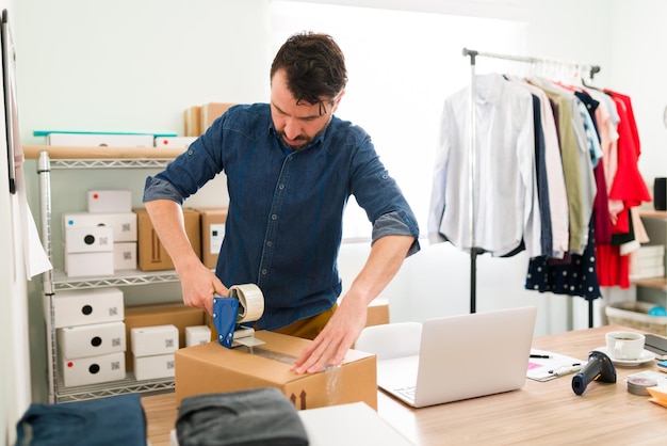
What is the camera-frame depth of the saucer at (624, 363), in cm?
181.3
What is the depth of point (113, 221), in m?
2.855
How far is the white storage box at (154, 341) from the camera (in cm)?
283.2
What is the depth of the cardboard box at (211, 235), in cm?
290.0
